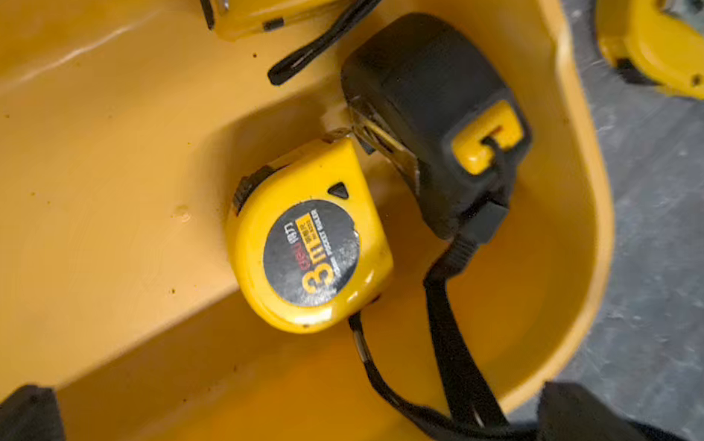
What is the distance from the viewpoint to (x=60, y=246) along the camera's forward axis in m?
0.17

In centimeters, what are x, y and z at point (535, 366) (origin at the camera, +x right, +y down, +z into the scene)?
(5.7, 4.2, 17.8)

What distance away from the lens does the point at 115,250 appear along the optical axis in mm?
180

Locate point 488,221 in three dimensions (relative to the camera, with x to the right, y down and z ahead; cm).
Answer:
(4.2, -0.1, 16.6)

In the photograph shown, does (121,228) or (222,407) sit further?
(222,407)

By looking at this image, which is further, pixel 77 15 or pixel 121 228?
pixel 121 228

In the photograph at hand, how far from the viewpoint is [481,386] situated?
0.18 meters

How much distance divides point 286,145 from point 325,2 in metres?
0.07

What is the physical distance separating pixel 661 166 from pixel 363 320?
0.521ft

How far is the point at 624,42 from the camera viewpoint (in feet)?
0.70

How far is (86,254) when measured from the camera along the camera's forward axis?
177 millimetres

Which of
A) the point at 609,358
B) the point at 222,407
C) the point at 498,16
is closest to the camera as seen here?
the point at 498,16

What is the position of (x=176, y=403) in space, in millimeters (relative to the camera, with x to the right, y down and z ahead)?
(-70, 67, 203)

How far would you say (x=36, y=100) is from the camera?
0.517 feet

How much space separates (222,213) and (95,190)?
0.05 meters

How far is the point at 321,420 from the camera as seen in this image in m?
0.19

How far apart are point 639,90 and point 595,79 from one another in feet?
0.08

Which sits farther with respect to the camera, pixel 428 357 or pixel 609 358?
pixel 609 358

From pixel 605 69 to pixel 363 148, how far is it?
0.12 metres

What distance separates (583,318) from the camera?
0.17 meters

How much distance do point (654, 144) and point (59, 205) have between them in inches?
10.19

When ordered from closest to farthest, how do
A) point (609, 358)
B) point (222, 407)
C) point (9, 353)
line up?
point (9, 353), point (222, 407), point (609, 358)

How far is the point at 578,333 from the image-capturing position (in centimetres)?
17.6
